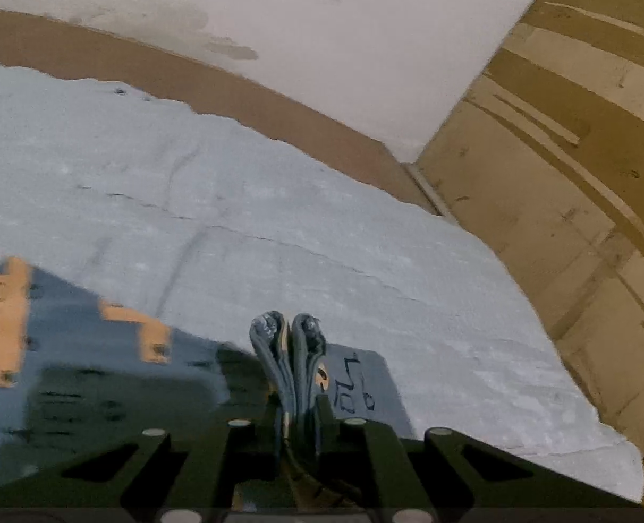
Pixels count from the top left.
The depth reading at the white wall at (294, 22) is one hundred twenty-one centimetres.
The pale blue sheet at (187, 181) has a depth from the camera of forty centimetres.
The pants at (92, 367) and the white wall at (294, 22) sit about one hundred thirty-eight centimetres from each other.
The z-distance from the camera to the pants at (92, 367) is seventeen centimetres.
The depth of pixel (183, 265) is twenty-nine centimetres.
